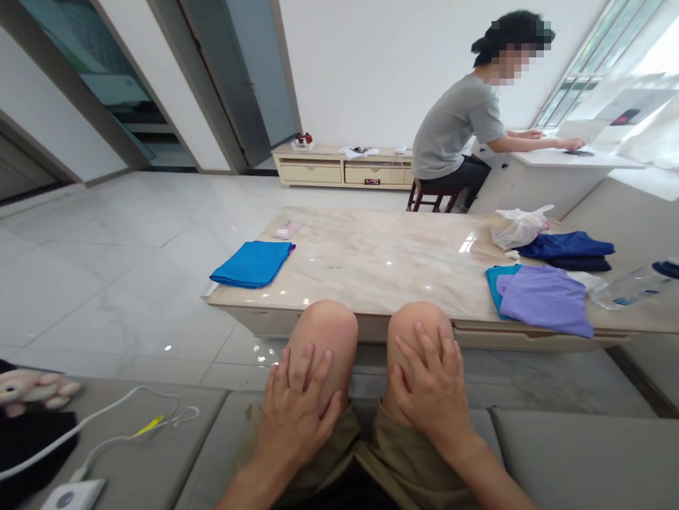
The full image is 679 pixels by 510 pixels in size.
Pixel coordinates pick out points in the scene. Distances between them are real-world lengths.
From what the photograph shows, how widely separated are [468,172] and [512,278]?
3.396 feet

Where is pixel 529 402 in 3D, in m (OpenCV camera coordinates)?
(0.685, 0.711, 0.732)

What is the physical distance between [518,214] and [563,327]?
51.1 cm

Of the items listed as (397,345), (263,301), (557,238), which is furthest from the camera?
(557,238)

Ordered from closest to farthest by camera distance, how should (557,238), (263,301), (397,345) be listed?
(397,345), (263,301), (557,238)

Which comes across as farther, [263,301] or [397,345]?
[263,301]

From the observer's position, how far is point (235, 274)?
2.335ft

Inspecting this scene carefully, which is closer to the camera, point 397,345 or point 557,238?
point 397,345

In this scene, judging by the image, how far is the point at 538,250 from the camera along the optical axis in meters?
0.732

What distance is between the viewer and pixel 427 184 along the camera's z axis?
1.319m

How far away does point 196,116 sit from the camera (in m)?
2.200

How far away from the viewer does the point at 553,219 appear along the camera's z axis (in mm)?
1051

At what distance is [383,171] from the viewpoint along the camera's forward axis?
203.1cm

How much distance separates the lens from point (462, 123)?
1004 millimetres

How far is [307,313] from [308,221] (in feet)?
2.224

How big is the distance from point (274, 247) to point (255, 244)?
0.078m

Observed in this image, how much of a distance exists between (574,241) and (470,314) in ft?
1.908

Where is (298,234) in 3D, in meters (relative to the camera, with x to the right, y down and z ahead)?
(-0.168, -0.111, 0.928)

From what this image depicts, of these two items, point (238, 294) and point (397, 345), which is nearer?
point (397, 345)

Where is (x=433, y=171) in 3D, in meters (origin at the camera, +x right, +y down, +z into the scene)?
(0.535, -0.626, 1.215)

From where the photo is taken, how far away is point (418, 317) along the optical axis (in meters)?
0.390

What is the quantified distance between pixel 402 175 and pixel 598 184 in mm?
1391

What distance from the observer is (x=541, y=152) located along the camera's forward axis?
3.246 feet
